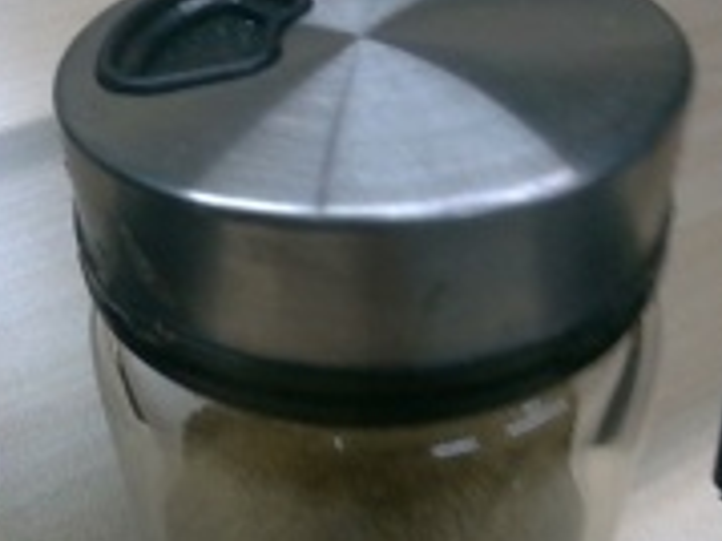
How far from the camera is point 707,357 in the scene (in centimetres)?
17.3

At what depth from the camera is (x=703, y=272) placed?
19.3cm

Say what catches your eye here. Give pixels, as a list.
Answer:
- steel-lid jar (377,312)

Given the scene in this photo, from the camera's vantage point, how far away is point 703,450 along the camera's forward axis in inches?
6.09

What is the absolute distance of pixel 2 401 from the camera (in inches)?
6.69
